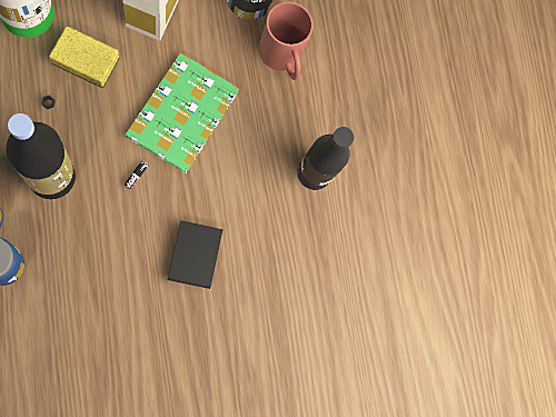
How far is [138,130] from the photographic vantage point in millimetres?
1343

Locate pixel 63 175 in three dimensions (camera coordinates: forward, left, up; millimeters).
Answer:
(1227, 322, 50)

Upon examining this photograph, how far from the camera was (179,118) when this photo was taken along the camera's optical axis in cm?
135.6

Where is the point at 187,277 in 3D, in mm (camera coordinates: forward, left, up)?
(1302, 144, -110)

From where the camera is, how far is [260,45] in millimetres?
1386

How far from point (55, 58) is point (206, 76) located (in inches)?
9.79

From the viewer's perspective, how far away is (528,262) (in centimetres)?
141.2

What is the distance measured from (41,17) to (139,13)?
15.9cm

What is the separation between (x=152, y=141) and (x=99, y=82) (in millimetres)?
131

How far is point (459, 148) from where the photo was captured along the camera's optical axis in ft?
4.70

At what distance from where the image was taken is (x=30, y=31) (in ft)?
4.40

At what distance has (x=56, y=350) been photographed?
50.35 inches

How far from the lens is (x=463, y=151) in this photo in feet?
4.70

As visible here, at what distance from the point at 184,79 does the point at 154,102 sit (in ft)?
0.21

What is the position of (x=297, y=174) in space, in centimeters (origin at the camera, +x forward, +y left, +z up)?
(138.3, -3.3, 5.9)

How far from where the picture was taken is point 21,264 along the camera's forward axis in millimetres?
1264
